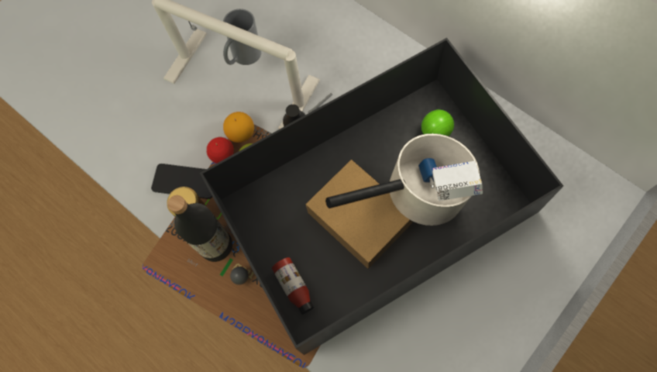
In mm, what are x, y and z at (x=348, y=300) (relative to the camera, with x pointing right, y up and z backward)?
(42, -244, -1252)

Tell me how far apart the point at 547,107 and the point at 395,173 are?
39.7 cm

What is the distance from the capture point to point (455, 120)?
1383mm

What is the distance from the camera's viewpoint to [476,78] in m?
1.230

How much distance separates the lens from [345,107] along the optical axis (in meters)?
1.284

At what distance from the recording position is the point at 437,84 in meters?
1.418

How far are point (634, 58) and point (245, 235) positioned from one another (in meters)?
0.846

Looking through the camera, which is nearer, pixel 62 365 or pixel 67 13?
pixel 67 13

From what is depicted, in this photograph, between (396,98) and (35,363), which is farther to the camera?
(35,363)

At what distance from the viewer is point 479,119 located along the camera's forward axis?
131.9 centimetres

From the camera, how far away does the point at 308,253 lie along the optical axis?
1.292 metres

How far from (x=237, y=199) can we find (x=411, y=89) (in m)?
0.485

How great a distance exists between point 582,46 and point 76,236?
1977 mm

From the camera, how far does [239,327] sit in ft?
4.094

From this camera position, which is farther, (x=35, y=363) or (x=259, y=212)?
(x=35, y=363)

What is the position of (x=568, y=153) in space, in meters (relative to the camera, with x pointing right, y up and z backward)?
(0.549, 0.074, -1.343)

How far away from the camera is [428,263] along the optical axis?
1270 millimetres

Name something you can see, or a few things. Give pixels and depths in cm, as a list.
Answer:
- mug (239, 47): 129.1 cm
- box (359, 218): 124.6 cm
- pot (414, 179): 128.0 cm
- bottle (201, 229): 111.2 cm
